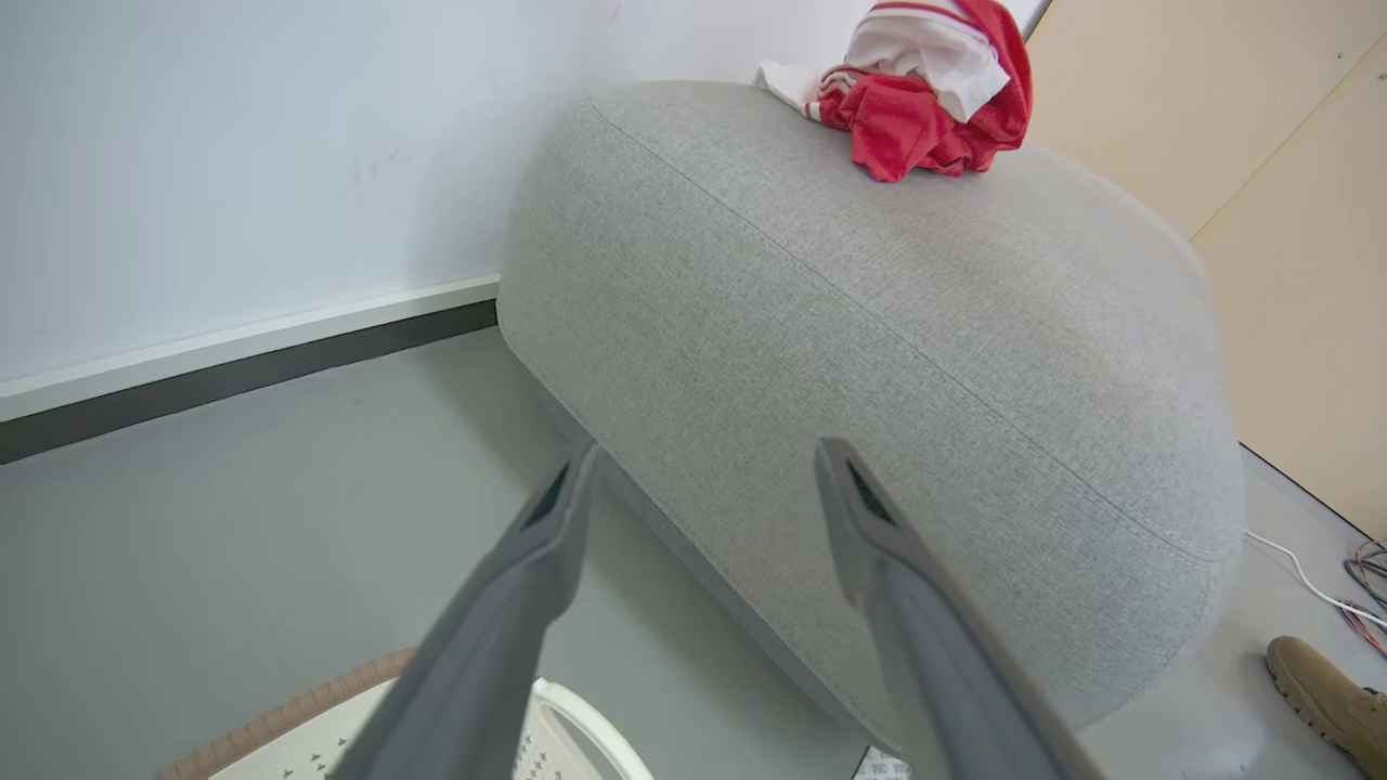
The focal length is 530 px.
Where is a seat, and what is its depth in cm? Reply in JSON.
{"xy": [867, 324], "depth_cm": 29.6}
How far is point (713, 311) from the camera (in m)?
0.332
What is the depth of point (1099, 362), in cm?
29.8
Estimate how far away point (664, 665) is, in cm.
45.3
